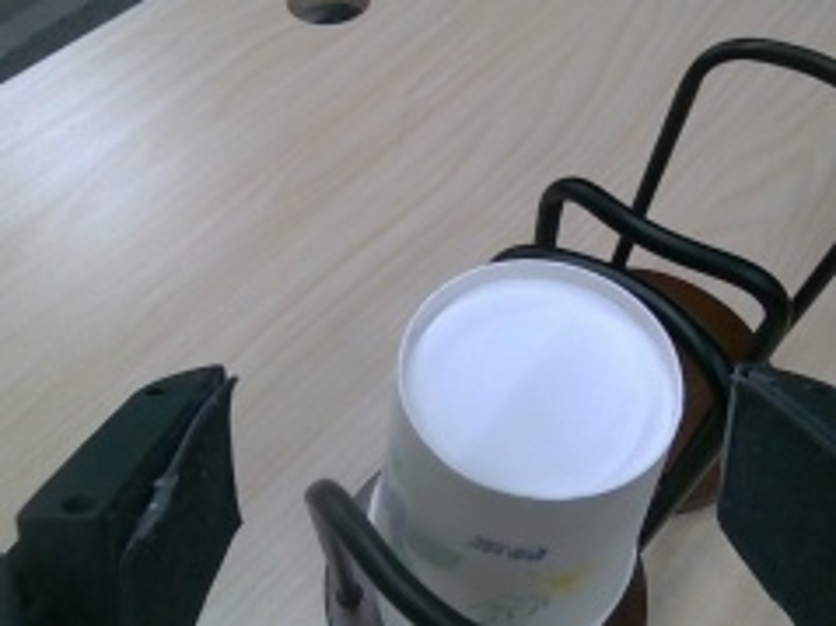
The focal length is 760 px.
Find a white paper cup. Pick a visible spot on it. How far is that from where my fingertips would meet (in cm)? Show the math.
Where the fingertips would meet: at (470, 414), depth ~ 11.4 cm
White paper cup: at (536, 375), depth ~ 14.2 cm
Ahead = object depth - fingertip depth = 14.2 - 11.4 = 2.8 cm
Right of the fingertips ~ 1.5 cm
Down from the fingertips ~ -0.5 cm
Total distance = sqrt(ahead**2 + right**2 + down**2) = sqrt(2.8**2 + 1.5**2 + (-0.5)**2) = 3.2 cm
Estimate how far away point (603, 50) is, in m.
0.418
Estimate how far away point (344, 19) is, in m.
0.436
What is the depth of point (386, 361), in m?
0.312
